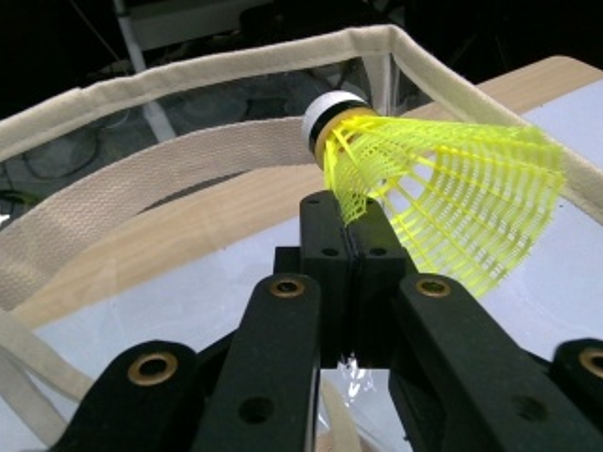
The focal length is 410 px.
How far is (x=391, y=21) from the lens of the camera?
1.188 meters

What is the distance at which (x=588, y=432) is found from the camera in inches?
1.81

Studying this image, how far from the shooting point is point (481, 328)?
64 millimetres

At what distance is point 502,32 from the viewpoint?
135.0cm

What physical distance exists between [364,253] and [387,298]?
1.0 centimetres

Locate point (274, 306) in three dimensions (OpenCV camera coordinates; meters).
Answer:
(-0.005, 0.014, 0.071)

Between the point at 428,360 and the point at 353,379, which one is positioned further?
the point at 353,379

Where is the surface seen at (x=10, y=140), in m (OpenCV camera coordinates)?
(-0.097, -0.029, 0.137)

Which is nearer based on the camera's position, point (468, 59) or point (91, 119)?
point (91, 119)

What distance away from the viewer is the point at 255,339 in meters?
0.063

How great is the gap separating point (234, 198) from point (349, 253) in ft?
1.057

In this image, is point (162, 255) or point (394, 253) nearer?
point (394, 253)

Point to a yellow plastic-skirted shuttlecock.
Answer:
[438,193]

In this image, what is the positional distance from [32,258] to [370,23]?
1203 mm

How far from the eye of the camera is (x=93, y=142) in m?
1.539

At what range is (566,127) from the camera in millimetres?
443

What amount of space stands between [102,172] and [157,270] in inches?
7.11

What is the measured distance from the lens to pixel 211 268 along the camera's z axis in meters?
0.330
